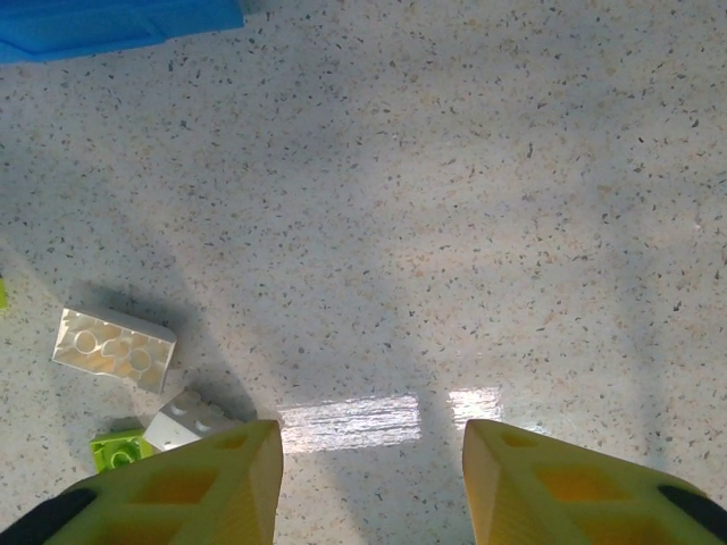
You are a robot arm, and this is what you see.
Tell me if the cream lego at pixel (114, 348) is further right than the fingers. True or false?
False.

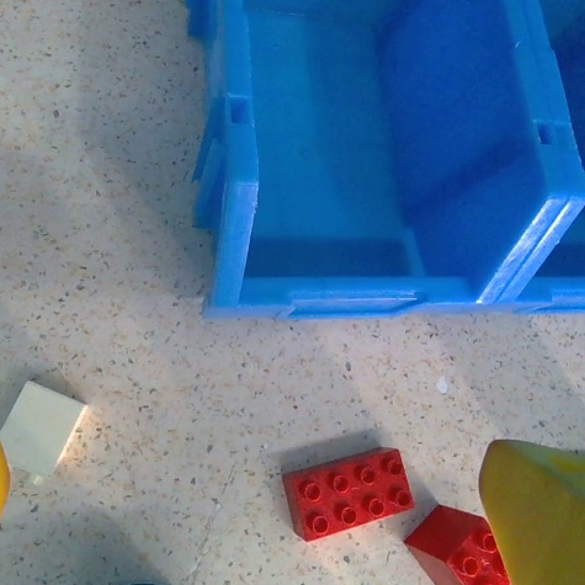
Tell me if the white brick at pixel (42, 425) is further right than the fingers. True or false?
False.

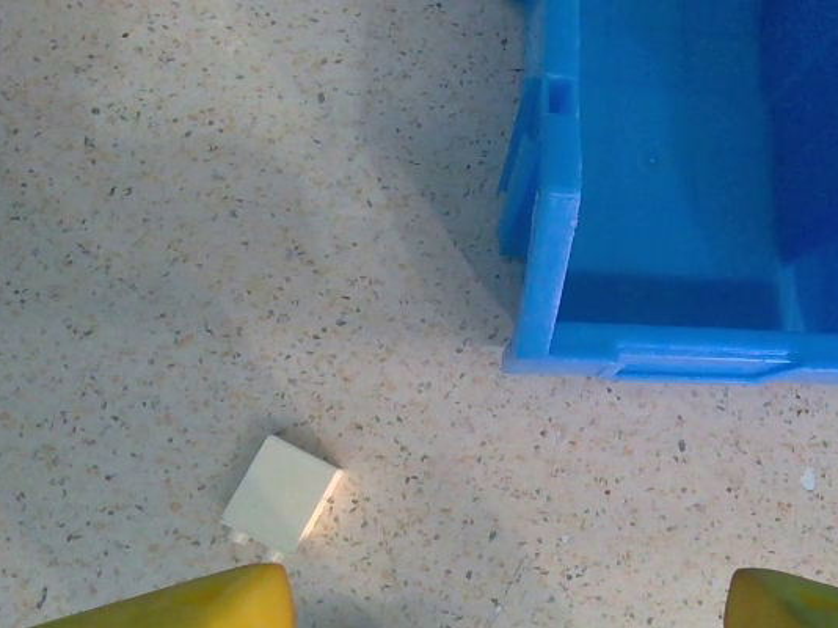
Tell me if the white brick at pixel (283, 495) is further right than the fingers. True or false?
False.

